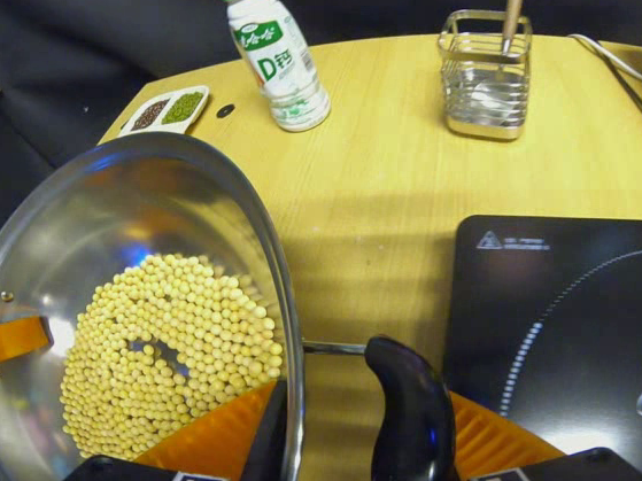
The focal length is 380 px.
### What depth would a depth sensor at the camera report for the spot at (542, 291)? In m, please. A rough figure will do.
0.18 m.

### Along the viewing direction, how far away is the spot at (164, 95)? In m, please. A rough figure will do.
0.53 m.

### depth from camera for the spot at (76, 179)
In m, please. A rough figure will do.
0.19 m.

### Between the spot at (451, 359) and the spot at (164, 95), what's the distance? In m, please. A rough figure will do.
0.59 m.

